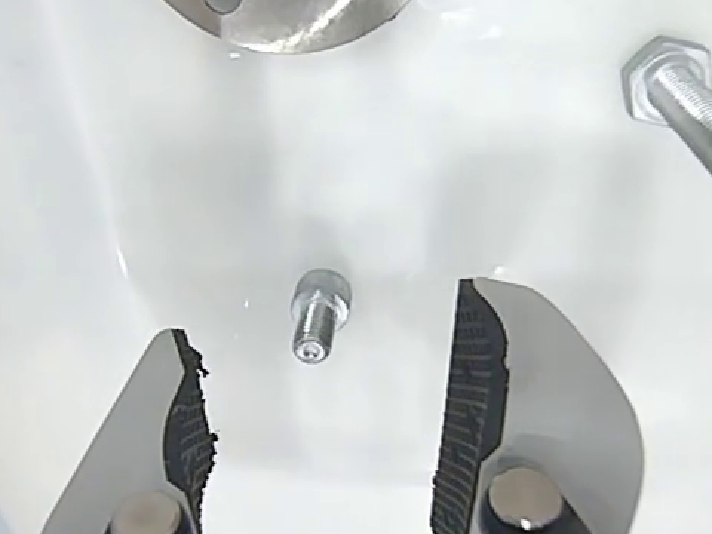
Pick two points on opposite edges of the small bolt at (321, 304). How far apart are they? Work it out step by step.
Physical span ≈ 2.0 cm
Endpoints: (321, 269), (321, 362)
Span in pixels = 362 - 269 = 93 px
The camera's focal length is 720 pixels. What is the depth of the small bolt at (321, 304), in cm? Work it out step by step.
Depth = focal length × physical span / span in pixels = 720 × 2.0 / 93 = 15.5 cm
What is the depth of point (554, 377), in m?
0.101
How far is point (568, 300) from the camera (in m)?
0.154
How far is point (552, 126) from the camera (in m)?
0.131
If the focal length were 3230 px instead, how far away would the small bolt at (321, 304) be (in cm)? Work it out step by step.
Depth = focal length × physical span / span in pixels = 3230 × 2.0 / 93 = 69.5 cm
